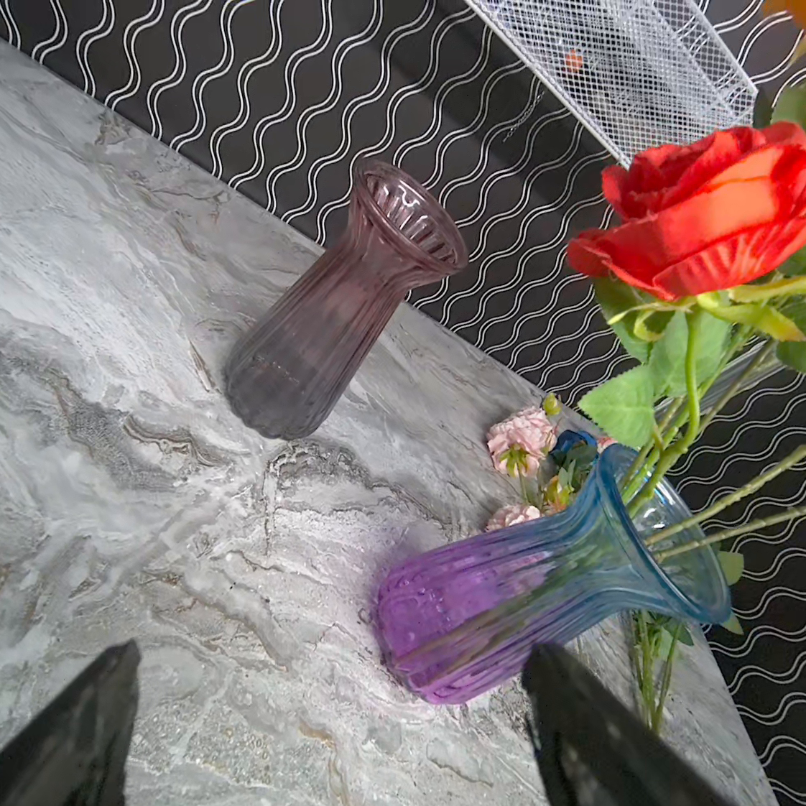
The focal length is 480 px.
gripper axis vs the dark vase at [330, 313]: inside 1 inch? Yes.
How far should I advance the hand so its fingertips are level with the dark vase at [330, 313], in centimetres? Approximately 28.3 centimetres.
